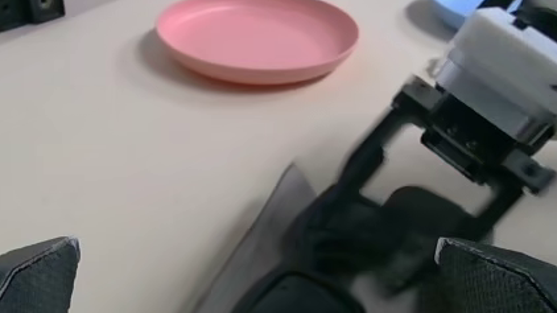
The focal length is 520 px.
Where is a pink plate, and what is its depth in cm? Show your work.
Pixel: (244, 36)
Edges: (160, 36), (358, 36)
Apparent size = 358 - 160 = 198 px
Real size ≈ 18.1 cm
Depth = focal length · real size / apparent size = 520 · 18.1 / 198 = 47.5 cm
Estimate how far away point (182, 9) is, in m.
0.524
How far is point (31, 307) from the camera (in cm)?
7.9
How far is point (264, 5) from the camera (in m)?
0.550
